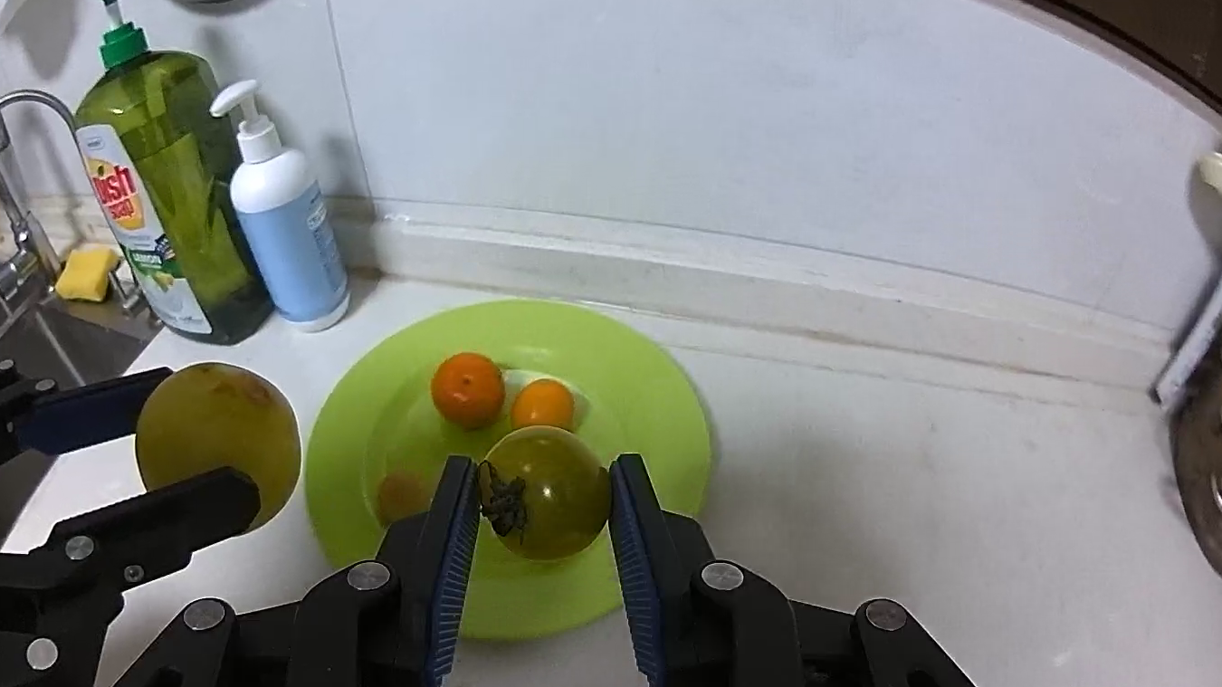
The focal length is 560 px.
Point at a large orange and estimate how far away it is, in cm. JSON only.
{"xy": [467, 390], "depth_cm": 29.6}
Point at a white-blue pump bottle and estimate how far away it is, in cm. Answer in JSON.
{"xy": [275, 194], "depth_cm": 31.4}
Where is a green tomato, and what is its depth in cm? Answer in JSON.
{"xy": [542, 483], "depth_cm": 10.8}
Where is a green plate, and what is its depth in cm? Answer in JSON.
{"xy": [377, 423], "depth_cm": 31.2}
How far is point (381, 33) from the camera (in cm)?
31.4
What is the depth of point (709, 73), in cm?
28.1
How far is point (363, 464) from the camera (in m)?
0.291
